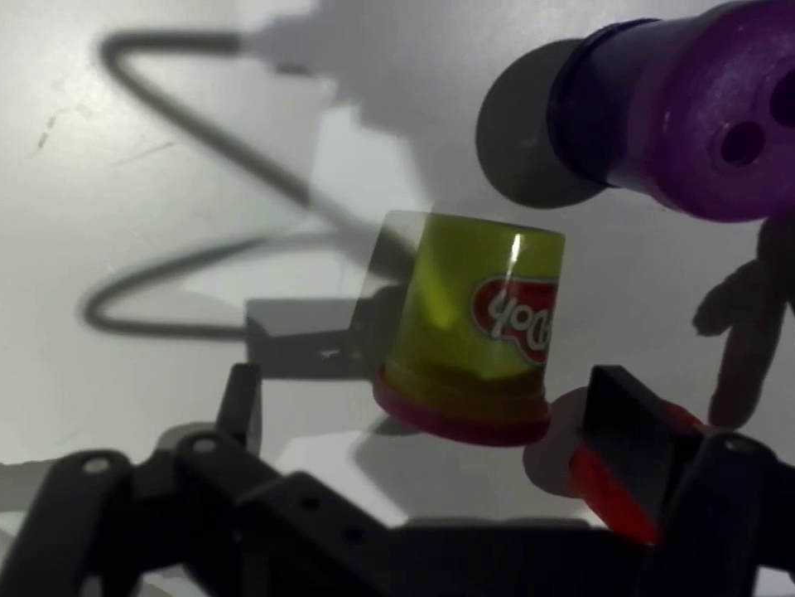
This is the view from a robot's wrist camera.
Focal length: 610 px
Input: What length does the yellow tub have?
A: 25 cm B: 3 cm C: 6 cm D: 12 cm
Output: C
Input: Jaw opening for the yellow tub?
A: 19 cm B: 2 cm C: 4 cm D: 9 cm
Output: C
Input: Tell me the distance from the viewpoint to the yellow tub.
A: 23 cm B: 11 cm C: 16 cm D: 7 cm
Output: C
